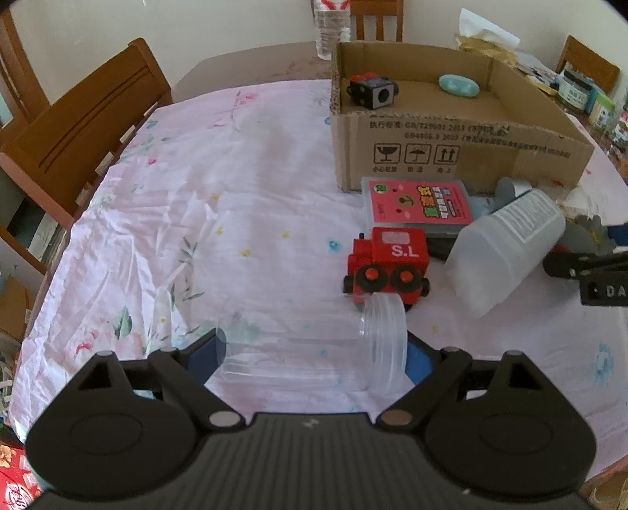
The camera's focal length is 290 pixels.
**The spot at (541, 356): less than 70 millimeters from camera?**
no

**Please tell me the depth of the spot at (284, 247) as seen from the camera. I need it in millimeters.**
roughly 216 millimeters

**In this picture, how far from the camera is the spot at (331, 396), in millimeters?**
roughly 158 millimeters

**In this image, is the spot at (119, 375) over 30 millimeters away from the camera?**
yes

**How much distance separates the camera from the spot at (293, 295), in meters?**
roughly 0.195 meters

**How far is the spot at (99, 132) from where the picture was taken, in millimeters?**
roughly 371 millimeters

